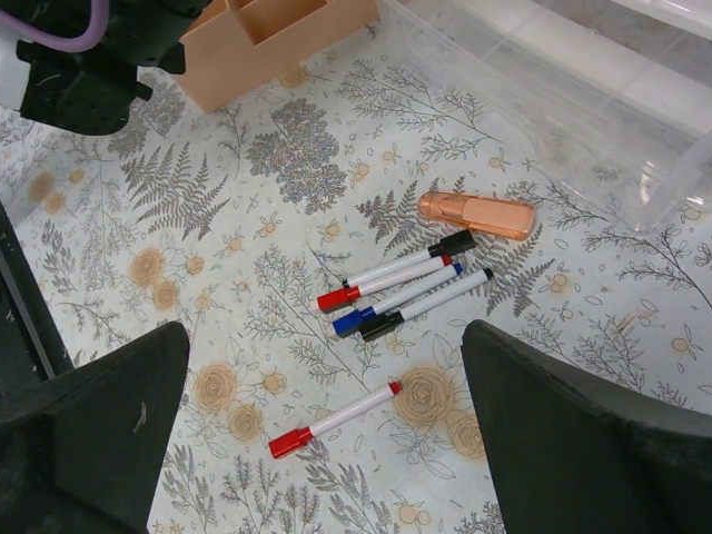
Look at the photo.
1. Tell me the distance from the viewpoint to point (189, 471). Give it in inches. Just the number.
14.7
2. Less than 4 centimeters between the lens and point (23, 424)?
no
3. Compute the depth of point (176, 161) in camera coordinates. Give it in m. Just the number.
0.492
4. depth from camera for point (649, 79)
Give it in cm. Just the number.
29.1
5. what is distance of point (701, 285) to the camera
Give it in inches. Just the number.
12.4
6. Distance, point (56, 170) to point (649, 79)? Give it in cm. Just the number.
58.7
